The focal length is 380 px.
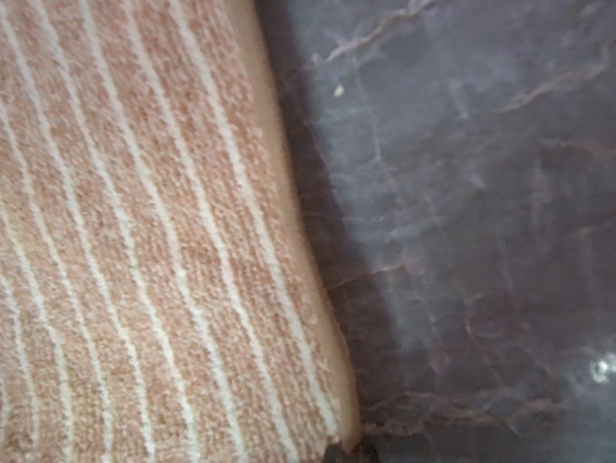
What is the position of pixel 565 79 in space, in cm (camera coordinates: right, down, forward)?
(5.2, -2.9, 7.3)

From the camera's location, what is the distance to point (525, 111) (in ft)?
0.249

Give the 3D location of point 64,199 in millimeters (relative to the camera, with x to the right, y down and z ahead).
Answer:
(-66, -8, 111)

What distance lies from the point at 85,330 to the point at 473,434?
0.359 feet

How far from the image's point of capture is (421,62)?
8.2 centimetres

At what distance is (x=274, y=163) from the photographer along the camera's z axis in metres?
0.094

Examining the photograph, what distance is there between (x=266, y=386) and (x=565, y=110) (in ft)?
0.310

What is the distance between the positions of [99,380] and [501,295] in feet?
0.374

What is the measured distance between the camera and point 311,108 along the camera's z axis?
9.1cm

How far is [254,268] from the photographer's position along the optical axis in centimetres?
9.8

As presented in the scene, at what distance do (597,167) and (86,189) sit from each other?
0.123 metres

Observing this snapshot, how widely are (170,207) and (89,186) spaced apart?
24 millimetres

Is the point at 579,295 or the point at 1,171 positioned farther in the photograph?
the point at 1,171

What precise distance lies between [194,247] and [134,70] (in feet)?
0.141

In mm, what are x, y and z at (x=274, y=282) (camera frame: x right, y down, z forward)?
(-8, 12, 98)

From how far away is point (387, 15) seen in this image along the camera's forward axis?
83 mm

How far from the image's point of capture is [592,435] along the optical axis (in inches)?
3.07

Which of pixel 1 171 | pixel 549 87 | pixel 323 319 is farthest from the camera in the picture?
pixel 1 171

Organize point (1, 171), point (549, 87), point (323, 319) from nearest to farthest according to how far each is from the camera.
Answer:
point (549, 87), point (323, 319), point (1, 171)

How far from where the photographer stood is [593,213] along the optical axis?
0.241ft

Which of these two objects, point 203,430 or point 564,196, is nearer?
point 564,196

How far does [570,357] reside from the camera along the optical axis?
0.256 feet

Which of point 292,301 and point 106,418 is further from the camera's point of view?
point 106,418
